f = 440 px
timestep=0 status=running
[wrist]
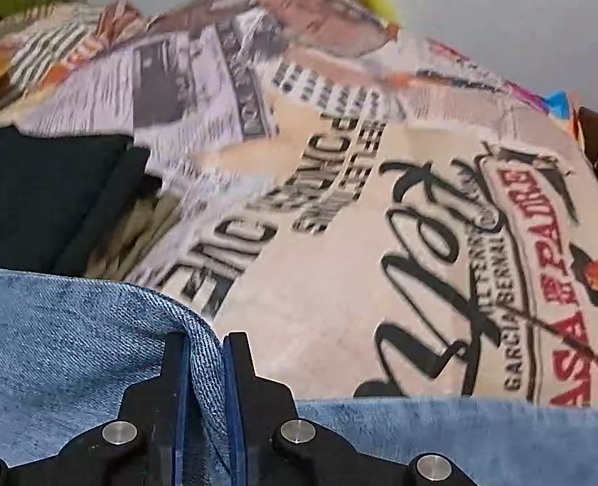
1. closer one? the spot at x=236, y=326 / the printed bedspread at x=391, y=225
the spot at x=236, y=326
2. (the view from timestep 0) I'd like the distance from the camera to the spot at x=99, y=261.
0.265 metres
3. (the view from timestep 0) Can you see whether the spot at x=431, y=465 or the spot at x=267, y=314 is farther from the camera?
the spot at x=267, y=314
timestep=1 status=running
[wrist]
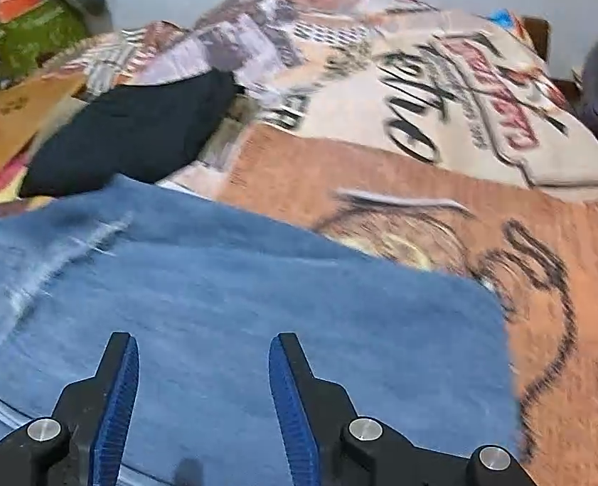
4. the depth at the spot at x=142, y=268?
0.253 metres
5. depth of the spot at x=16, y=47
1.293 metres
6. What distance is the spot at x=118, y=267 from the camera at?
0.254 metres
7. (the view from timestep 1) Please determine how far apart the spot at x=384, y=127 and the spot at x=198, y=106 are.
0.205 metres
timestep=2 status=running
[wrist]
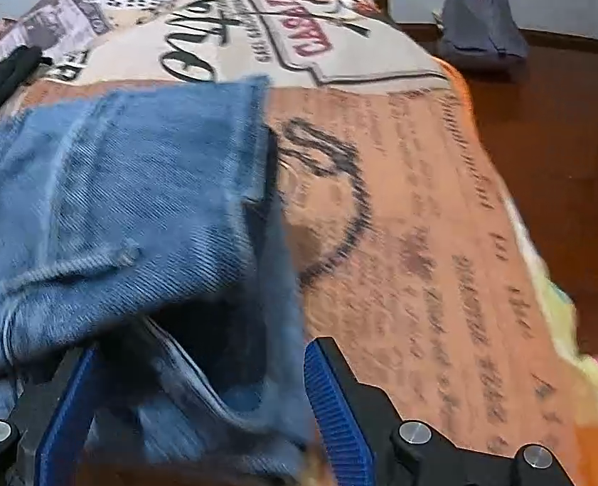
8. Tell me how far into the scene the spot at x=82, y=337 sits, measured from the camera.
0.104 metres
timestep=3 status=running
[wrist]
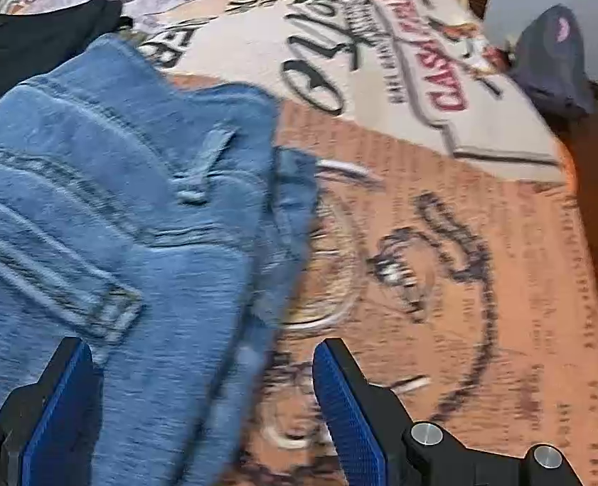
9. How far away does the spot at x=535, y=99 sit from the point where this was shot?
1.282 metres
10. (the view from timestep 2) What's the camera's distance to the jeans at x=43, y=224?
0.126 metres
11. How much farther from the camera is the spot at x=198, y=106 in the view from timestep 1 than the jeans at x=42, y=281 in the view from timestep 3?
0.340 metres
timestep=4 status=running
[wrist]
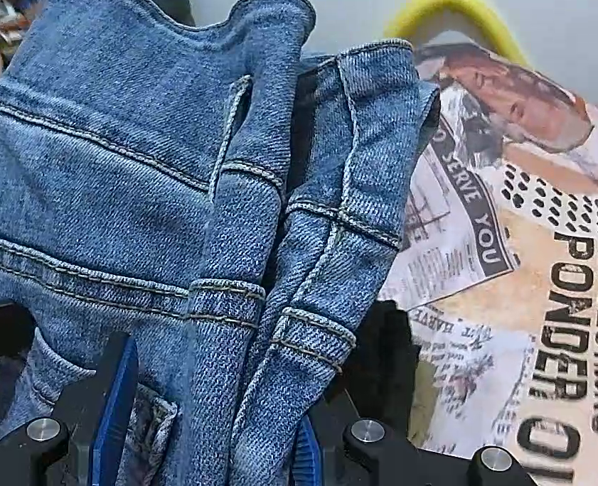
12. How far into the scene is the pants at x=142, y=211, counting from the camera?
0.138 metres
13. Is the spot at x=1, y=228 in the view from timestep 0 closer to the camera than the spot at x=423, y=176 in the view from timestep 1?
yes
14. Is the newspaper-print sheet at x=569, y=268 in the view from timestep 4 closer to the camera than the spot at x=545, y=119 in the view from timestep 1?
yes
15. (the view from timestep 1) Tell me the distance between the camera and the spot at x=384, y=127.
0.422 metres
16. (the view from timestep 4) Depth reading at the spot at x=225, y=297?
0.113 metres
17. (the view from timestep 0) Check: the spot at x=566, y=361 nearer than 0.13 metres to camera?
no
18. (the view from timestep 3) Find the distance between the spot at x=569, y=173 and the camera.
0.380 metres
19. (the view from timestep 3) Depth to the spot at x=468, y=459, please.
0.071 metres
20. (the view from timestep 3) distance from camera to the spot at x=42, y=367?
0.114 metres
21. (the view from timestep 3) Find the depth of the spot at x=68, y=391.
0.085 metres
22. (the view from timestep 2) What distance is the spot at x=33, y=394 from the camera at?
0.079 metres
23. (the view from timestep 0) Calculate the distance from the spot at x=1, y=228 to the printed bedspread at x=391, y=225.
0.270 metres
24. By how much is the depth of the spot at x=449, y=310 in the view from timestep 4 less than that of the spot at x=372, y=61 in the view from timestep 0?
0.169 metres
